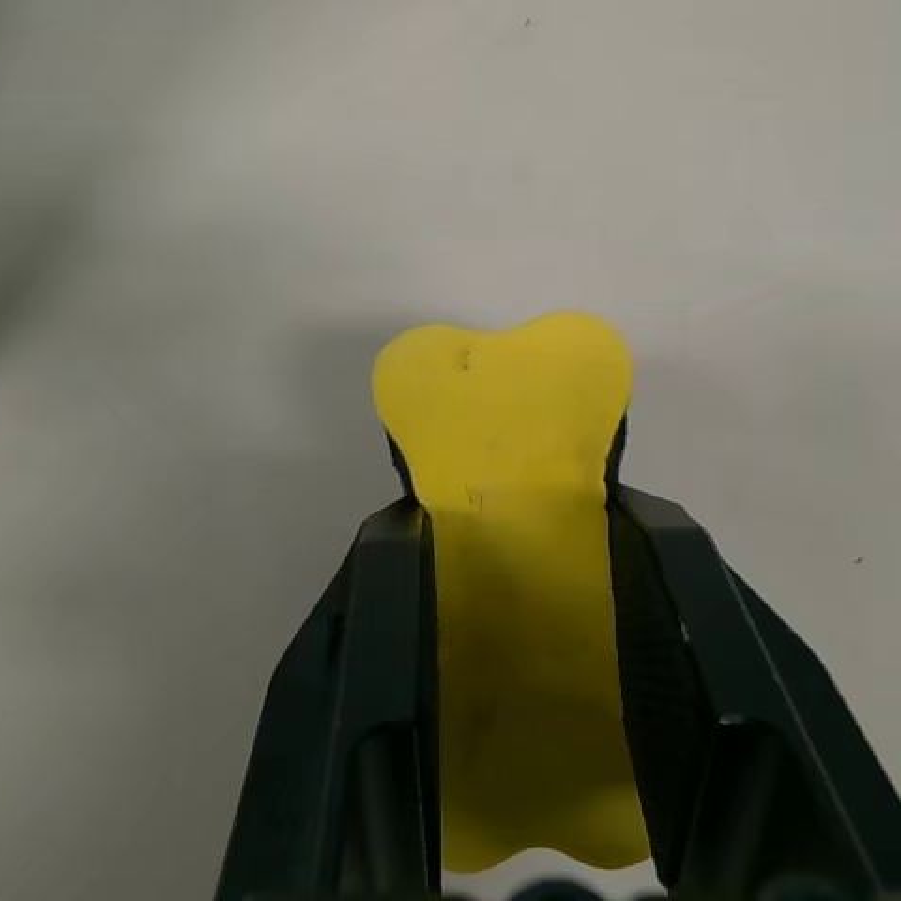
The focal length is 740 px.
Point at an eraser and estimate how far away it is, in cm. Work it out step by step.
Location: (509, 565)
Edge pixels: (501, 331), (521, 851)
Size in pixels = √((521 − 501)² + (851 − 331)²) = 520 px
Physical size ≈ 6.4 cm
Depth = focal length × physical size ÷ size in pixels = 740 × 6.4 ÷ 520 = 9.1 cm
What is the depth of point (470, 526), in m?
0.09
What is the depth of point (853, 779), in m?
0.06
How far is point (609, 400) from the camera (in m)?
0.10
